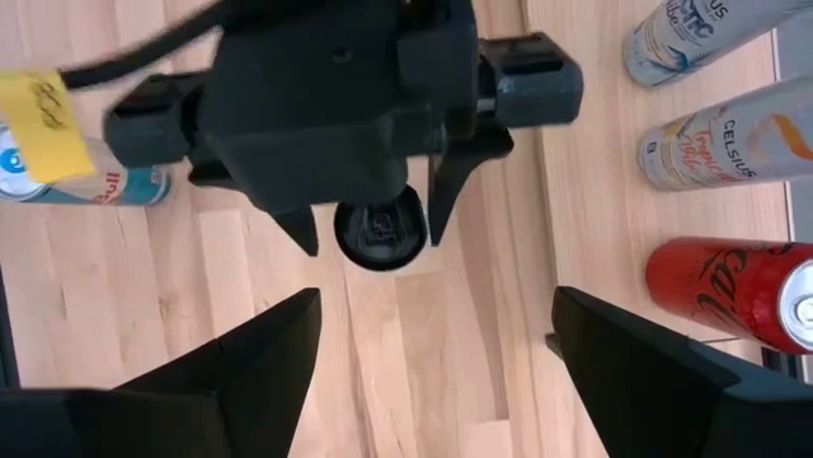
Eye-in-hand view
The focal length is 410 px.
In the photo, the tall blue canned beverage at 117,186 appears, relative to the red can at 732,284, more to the left.
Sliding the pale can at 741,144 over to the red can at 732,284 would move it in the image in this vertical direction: down.
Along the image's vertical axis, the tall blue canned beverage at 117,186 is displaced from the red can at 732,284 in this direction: up.
